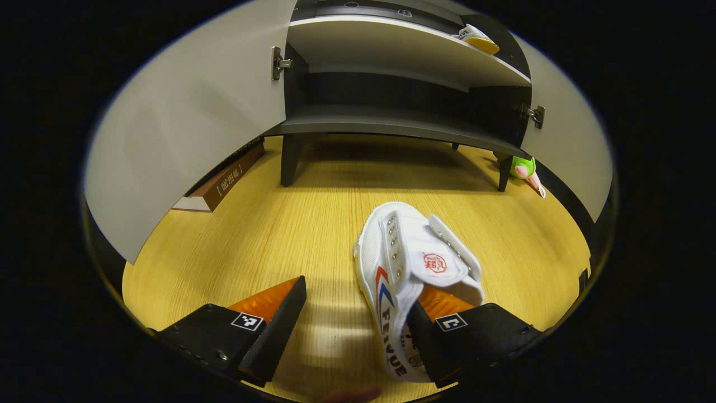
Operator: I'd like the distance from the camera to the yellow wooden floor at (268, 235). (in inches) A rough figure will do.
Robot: Around 9 in.
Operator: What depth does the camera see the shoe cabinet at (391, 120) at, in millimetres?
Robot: Around 242 mm.
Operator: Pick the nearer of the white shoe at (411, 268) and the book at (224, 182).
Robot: The white shoe.
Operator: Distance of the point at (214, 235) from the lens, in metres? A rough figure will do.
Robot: Around 0.20 m.
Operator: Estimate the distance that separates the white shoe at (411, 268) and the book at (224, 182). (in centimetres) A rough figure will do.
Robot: Around 35 cm.
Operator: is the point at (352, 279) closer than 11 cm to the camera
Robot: No.
